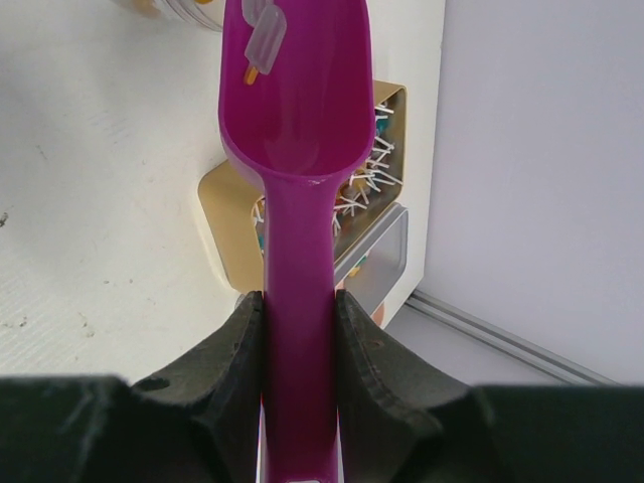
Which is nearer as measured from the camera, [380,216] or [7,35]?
[7,35]

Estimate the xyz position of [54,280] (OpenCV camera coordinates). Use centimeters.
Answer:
(-14.5, 2.1, 22.7)

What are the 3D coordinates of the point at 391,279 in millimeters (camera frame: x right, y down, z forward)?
(77, 42, 488)

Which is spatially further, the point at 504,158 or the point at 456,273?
the point at 456,273

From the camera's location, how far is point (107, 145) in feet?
0.738

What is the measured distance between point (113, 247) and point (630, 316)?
636 millimetres

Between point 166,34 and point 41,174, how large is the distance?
9.8 centimetres

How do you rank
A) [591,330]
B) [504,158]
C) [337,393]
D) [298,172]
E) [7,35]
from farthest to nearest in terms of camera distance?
[591,330] > [504,158] > [7,35] > [298,172] > [337,393]

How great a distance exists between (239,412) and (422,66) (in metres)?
0.480

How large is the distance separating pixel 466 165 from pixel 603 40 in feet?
0.674

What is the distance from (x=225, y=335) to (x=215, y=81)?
0.694 ft

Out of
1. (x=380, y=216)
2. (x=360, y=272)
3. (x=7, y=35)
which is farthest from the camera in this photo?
(x=360, y=272)

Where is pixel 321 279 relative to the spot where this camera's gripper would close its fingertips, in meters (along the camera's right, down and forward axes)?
(0.007, -0.008, -0.019)

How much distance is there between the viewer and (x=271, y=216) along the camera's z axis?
0.440 feet

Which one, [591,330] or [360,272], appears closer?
[360,272]

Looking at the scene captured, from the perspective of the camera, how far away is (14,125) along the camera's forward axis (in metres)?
0.187

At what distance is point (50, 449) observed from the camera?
0.097 ft

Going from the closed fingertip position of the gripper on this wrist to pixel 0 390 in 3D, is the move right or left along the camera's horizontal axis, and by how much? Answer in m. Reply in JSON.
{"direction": "left", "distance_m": 0.018}

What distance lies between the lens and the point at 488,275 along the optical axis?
0.691 metres

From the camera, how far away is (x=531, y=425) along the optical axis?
0.032m

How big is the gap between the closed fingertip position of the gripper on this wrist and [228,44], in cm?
9.5

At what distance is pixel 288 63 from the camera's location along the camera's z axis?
162mm

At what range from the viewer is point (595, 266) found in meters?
0.572

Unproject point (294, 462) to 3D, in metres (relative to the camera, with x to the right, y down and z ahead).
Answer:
(-0.008, 0.059, 0.115)

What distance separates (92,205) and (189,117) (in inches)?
3.07

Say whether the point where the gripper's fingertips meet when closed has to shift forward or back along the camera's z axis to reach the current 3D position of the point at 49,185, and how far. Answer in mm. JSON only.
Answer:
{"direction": "forward", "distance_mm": 59}

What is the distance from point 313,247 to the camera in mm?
132
